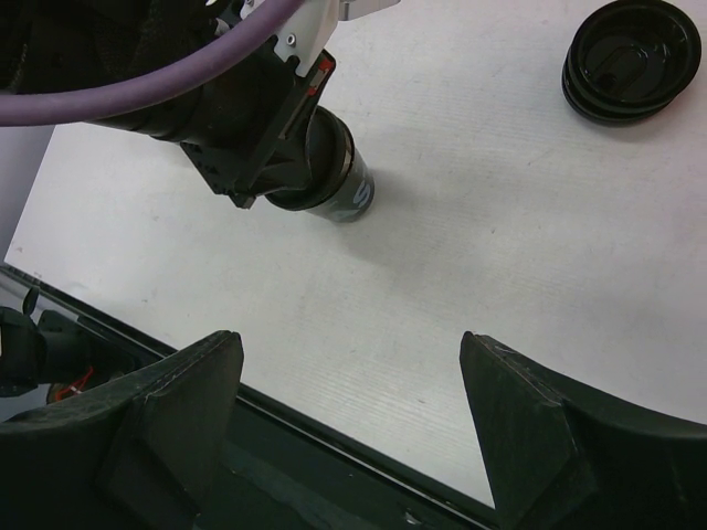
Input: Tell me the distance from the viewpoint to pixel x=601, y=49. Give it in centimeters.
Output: around 34.1cm
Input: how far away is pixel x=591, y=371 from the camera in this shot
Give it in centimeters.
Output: around 33.9cm
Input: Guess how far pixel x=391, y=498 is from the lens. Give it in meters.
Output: around 0.380m
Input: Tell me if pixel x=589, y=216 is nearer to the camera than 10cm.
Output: no
